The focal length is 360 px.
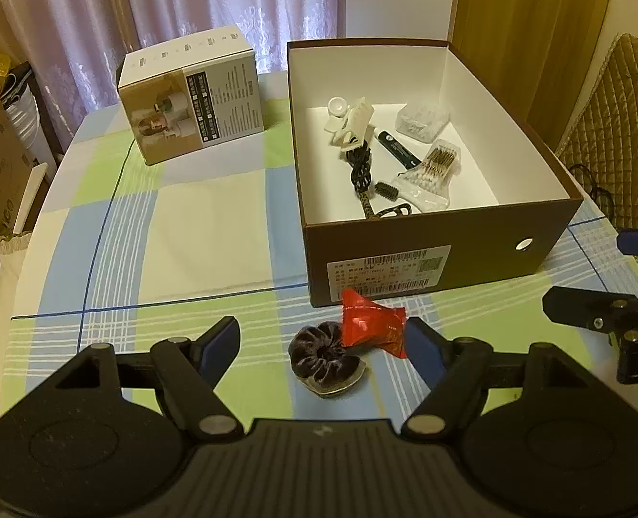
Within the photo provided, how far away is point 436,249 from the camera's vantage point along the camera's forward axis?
273 mm

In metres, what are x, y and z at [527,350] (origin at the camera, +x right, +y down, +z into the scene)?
(0.197, 0.090, 0.291)

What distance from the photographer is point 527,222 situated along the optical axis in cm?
25.8

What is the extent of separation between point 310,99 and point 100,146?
35.9 centimetres

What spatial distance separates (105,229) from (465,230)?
40.5 centimetres

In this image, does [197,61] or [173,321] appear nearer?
[173,321]

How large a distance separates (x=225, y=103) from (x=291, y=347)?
0.331 m

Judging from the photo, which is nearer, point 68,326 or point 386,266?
point 386,266

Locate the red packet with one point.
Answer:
(373, 322)

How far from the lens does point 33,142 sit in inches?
41.94

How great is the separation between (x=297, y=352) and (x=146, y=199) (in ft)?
0.967

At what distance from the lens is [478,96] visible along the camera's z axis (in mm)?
391

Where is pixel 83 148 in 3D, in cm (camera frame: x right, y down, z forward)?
(-40.7, -18.3, 49.6)

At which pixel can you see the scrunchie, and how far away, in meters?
[328, 359], 0.266 meters

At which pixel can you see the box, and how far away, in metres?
(434, 262), 0.286 metres

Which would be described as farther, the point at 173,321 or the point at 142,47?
the point at 142,47

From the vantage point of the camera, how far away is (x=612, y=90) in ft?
1.902

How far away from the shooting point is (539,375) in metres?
0.070

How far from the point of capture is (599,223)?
0.377 m

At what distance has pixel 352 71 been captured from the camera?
47.1 cm
